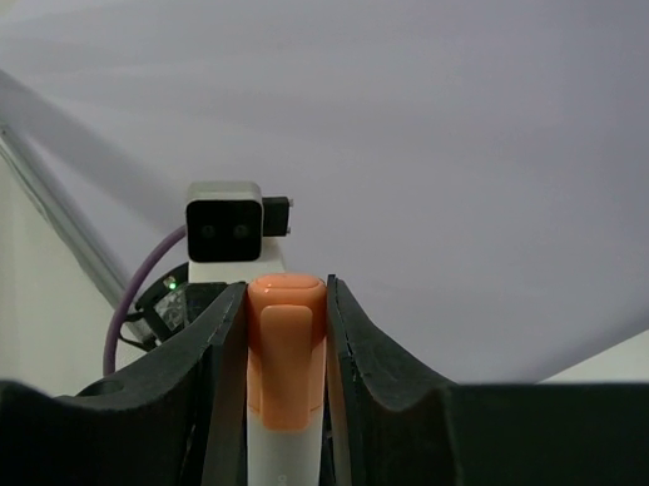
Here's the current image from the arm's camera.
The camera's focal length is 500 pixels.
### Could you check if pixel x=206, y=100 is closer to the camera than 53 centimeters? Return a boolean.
False

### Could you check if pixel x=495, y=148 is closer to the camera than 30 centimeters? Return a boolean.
False

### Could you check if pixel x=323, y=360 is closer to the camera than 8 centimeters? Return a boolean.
False

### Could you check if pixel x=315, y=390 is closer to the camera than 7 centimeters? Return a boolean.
False

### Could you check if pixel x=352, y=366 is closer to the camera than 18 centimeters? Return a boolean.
True

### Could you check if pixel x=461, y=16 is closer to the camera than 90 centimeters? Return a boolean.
True

